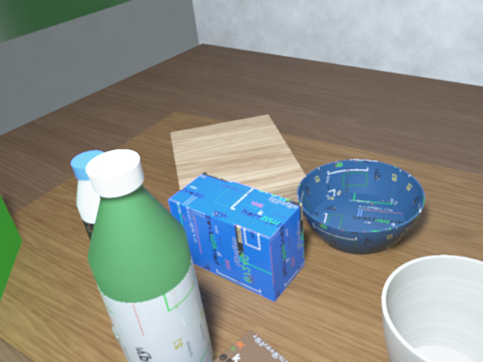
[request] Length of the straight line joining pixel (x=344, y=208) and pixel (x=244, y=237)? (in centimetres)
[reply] Approx. 16.1 cm.
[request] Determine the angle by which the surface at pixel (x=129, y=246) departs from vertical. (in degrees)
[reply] Approx. 25°.
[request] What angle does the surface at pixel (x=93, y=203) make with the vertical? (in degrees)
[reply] Approx. 20°.
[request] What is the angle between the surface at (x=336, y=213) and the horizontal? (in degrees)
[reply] Approx. 0°.
